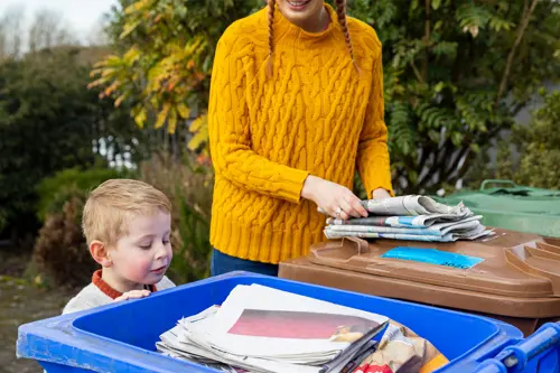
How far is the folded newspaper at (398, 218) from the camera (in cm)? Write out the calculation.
Edge pixels: (324, 226), (492, 232)
Actual size ≈ 33.2 cm
Apparent size = sqrt((492 - 324)^2 + (232 - 226)^2) = 168 px
Focal length ≈ 1170 px
Depth = focal length * actual size / apparent size = 1170 * 33.2 / 168 = 231.2 cm
